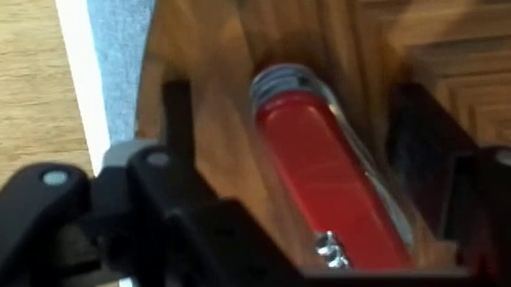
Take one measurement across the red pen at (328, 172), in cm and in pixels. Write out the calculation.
Real size: about 2.2 cm
Edge pixels: (289, 194), (365, 153)
Size in the image = sqrt((365 - 289)^2 + (194 - 153)^2) = 86 px
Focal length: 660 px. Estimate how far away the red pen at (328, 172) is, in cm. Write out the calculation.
Distance = focal length * real size / size in the image = 660 * 2.2 / 86 = 16.9 cm
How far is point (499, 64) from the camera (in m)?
0.17
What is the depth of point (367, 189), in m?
0.17
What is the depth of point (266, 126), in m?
0.16
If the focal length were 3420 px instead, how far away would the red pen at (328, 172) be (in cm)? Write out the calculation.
Distance = focal length * real size / size in the image = 3420 * 2.2 / 86 = 87.5 cm
